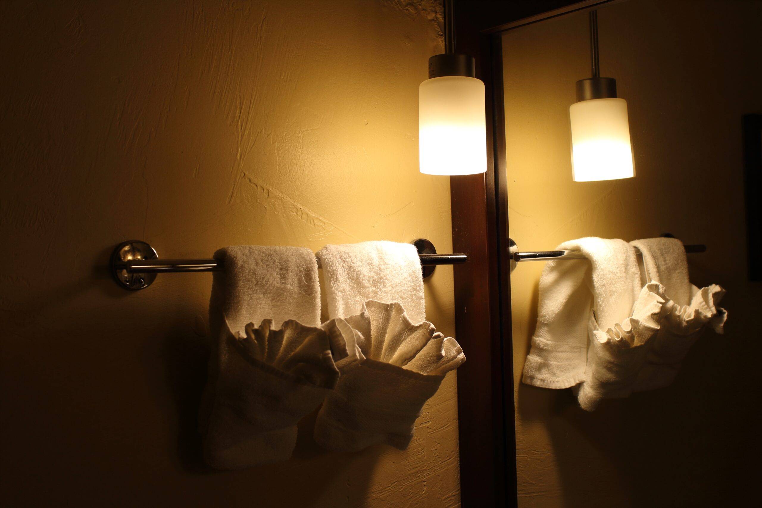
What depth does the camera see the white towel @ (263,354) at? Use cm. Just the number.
101

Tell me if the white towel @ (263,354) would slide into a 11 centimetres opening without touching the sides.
No

